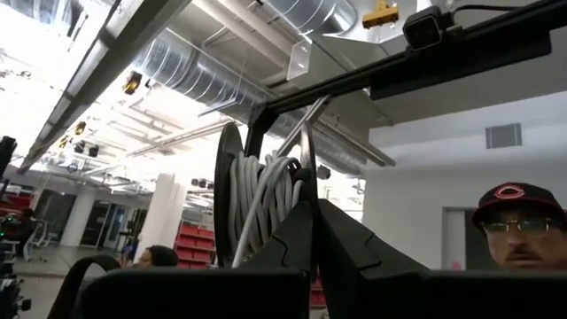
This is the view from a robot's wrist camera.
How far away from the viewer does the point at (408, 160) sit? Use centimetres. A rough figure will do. Approximately 356 centimetres.
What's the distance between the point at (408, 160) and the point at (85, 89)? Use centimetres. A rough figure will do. I get 340 centimetres.
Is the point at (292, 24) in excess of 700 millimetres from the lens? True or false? True.
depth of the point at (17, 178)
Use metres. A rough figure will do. 5.02 metres from the camera.
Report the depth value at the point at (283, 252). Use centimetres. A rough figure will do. 6 centimetres.
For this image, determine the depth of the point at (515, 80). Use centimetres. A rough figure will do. It's roughly 266 centimetres from the lens.
